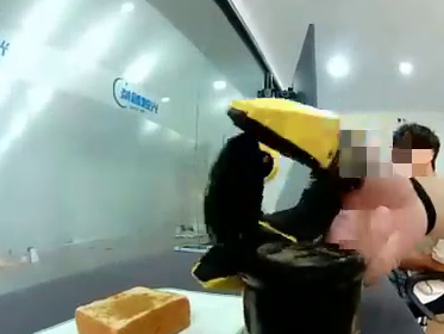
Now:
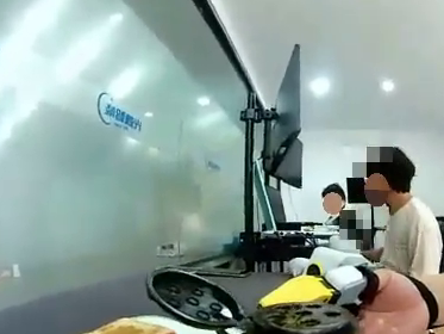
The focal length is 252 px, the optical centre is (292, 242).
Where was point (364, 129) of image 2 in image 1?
[383, 108]
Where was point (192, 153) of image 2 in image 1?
[210, 134]
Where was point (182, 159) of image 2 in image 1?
[200, 140]
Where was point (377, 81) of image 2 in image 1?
[396, 63]
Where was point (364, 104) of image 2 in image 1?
[383, 85]
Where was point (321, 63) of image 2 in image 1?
[339, 46]
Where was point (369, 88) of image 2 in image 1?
[387, 69]
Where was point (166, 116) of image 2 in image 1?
[182, 99]
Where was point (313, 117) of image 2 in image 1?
[331, 97]
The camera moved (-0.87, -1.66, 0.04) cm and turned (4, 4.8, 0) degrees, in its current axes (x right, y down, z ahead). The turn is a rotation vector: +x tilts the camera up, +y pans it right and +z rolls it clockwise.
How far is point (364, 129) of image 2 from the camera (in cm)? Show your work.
Same point in image 1: (383, 108)
Lens distortion: too large to triangulate
Depth by eye ≈ 314.3 cm
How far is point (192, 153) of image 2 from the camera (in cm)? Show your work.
Same point in image 1: (210, 134)
Lens distortion: too large to triangulate
Depth by eye ≈ 118.9 cm
